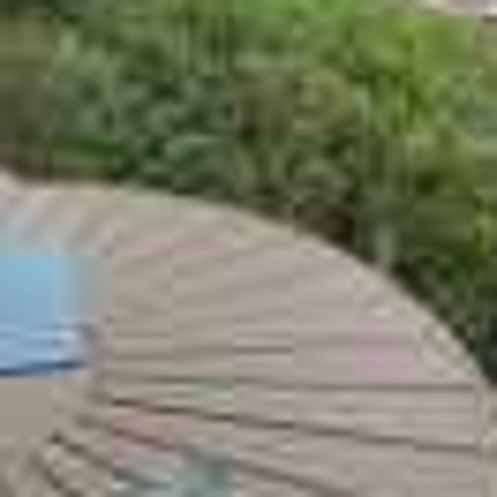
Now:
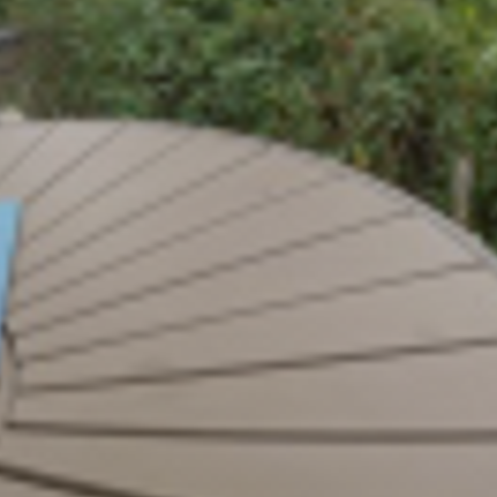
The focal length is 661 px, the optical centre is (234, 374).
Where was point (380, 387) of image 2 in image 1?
[332, 363]
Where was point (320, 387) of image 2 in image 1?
[295, 362]
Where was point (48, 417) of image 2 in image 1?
[126, 373]
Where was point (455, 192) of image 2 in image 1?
[378, 263]
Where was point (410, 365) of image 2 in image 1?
[350, 352]
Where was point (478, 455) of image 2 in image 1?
[394, 399]
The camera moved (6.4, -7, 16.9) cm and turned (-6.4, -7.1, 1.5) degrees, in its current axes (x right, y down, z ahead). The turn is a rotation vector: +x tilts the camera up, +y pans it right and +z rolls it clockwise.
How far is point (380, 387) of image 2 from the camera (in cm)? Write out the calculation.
Same point in image 1: (332, 363)
Lens distortion: small
Corrected for the turn = (332, 363) rotated by (6.4, 7.1, -1.5) degrees = (418, 284)
Shift in y = 284 - 387 = -103 px
Pixels from centre = 284 - 374 = -90 px
Depth = (focal length · move down - pixels from centre · move ahead) / shift = (661 · (-7) - (-90) · 16.9) / (-103) = (-4627 - (-1521)) / (-103) = -3106 / (-103) = 30.2 cm
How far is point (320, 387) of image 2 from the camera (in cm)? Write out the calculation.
Same point in image 1: (295, 362)
Lens distortion: small
Corrected for the turn = (295, 362) rotated by (6.4, 7.1, -1.5) degrees = (379, 284)
Shift in y = 284 - 387 = -103 px
Pixels from centre = 284 - 374 = -90 px
Depth = (focal length · move down - pixels from centre · move ahead) / shift = (661 · (-7) - (-90) · 16.9) / (-103) = (-4627 - (-1521)) / (-103) = -3106 / (-103) = 30.2 cm
